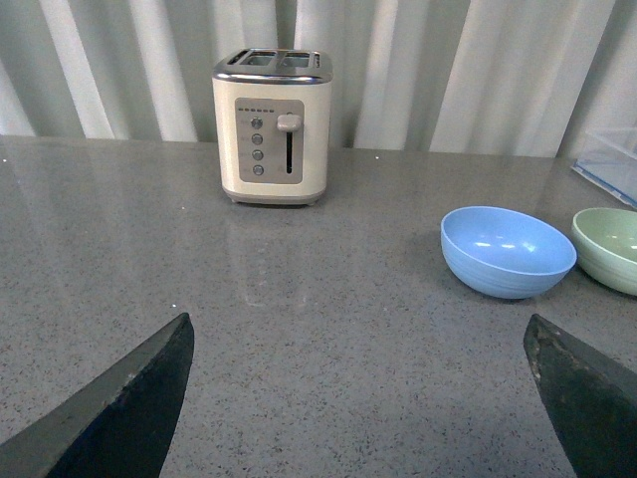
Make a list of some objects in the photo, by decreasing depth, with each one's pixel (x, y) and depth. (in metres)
- white curtain: [489, 77]; 0.726 m
- clear plastic container: [608, 156]; 0.665 m
- green bowl: [604, 240]; 0.485 m
- cream toaster: [272, 107]; 0.470 m
- blue bowl: [498, 252]; 0.459 m

